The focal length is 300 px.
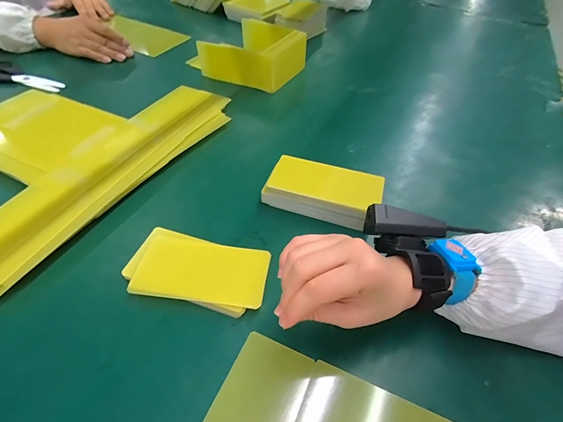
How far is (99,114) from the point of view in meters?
0.480

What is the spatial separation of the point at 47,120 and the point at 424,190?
1.874 ft

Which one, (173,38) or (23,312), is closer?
(23,312)

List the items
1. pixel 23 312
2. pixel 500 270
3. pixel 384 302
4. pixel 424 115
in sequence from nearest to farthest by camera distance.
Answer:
pixel 384 302, pixel 500 270, pixel 23 312, pixel 424 115

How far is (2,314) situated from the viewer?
0.298 meters

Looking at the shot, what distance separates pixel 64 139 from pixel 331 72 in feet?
1.706

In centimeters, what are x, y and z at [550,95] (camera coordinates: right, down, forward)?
(57.4, -24.3, 64.4)

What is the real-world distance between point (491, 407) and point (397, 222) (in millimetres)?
179

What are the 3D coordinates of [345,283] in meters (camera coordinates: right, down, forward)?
(0.043, 0.049, 0.195)

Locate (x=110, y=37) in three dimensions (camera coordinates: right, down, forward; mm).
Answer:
(-357, -361, 658)

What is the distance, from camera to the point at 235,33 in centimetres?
86.5

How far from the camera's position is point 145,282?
1.002ft

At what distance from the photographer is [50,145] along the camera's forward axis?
1.403ft

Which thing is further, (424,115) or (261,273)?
(424,115)

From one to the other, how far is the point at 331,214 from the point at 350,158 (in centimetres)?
14.9

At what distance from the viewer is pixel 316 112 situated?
584 mm

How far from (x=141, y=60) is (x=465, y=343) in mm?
785

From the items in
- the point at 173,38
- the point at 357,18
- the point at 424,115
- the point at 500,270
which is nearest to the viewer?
the point at 500,270

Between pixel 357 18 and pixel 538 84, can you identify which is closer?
pixel 538 84

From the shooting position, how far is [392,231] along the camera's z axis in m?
0.274

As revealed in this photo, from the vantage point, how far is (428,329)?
285mm

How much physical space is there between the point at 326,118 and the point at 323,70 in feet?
0.596

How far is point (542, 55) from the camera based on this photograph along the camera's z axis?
0.753m
